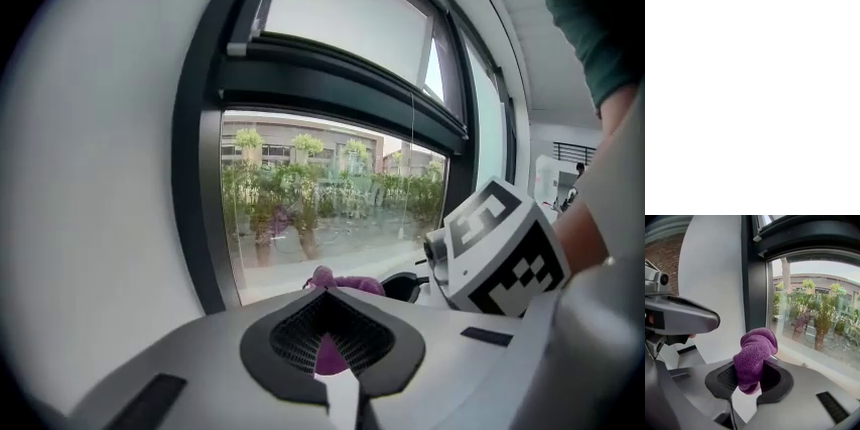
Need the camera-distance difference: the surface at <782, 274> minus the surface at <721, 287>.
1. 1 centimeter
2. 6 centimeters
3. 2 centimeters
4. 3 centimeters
4
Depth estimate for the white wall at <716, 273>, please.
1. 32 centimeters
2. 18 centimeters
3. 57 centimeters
2
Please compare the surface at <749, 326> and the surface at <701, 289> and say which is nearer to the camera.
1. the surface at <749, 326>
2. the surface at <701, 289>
2
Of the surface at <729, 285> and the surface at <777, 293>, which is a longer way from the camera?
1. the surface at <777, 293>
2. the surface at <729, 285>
1
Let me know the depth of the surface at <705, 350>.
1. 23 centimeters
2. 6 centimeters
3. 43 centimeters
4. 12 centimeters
1
